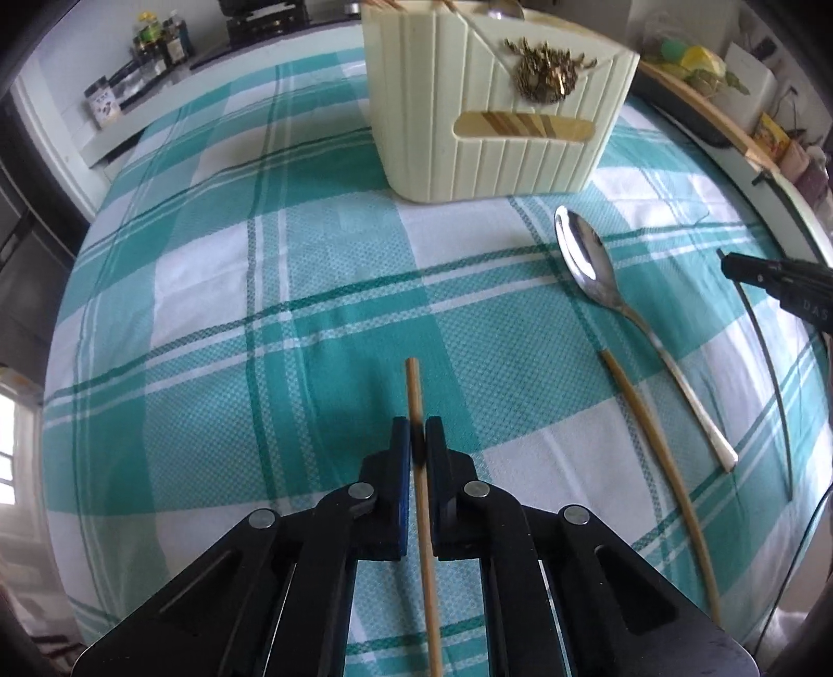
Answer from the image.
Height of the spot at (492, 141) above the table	4.7 cm
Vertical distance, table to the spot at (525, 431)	0.0 cm
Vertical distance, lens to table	14.2 cm
